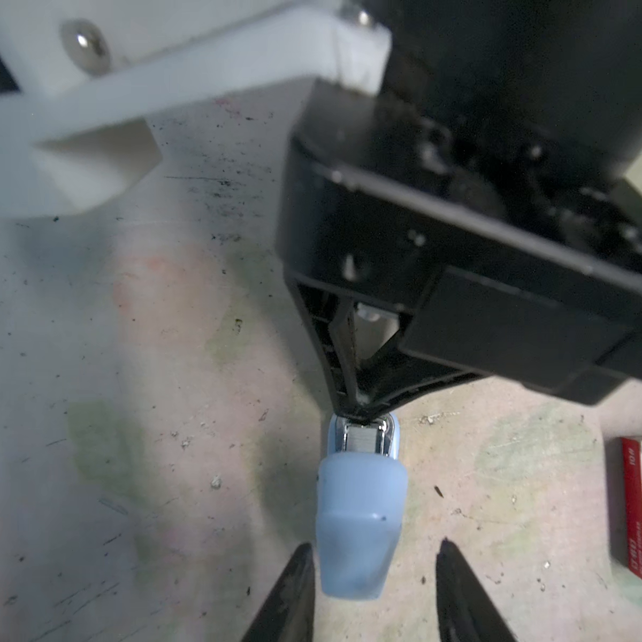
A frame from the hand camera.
**Work out how far the gripper fingertips are from the silvery-grey ribbed staples. Round it.**
0.04 m

**gripper pushed 0.04 m where it points... still short of the pale-blue plastic mini stapler?
a. Yes
b. No**
b. No

